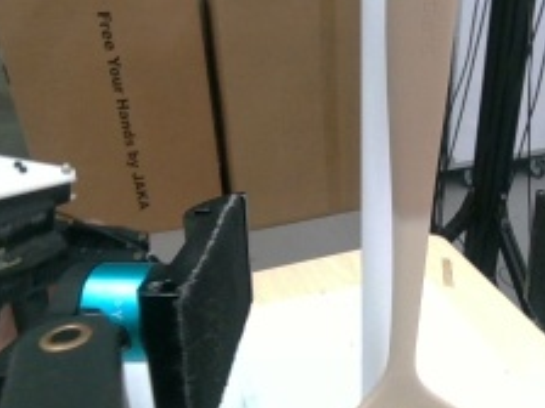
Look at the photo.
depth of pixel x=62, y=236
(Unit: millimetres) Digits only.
364

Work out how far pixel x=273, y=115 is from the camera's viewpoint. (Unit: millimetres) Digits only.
1953

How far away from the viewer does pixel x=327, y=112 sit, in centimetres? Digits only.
199.9

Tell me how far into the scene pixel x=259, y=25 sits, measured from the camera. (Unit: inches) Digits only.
71.1

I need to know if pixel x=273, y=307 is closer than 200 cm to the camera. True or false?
True.

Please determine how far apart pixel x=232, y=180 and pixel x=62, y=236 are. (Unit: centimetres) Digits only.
167.9

